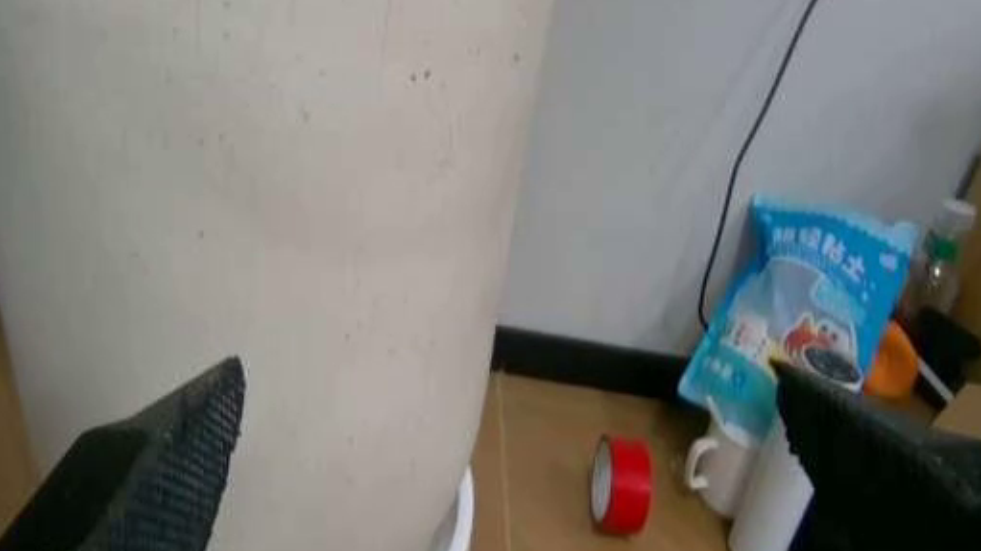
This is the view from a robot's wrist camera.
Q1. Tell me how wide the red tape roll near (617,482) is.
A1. 7.6 cm

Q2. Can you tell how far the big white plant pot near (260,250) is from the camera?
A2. 32.8 cm

